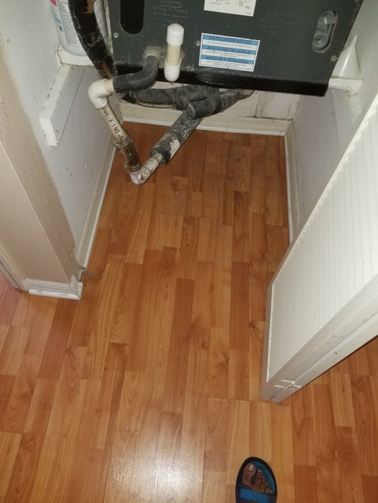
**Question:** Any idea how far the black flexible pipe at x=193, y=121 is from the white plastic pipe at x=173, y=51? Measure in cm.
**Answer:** 40.9 centimetres.

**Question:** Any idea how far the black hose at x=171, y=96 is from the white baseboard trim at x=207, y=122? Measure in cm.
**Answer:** 46.7 centimetres.

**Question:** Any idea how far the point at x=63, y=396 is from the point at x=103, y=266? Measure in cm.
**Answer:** 38.5 centimetres.

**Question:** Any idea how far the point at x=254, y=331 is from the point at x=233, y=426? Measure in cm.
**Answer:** 26.6 centimetres.

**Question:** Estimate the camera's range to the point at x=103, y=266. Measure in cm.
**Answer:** 149.1 centimetres.

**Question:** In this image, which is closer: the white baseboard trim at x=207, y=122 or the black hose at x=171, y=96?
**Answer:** The black hose.

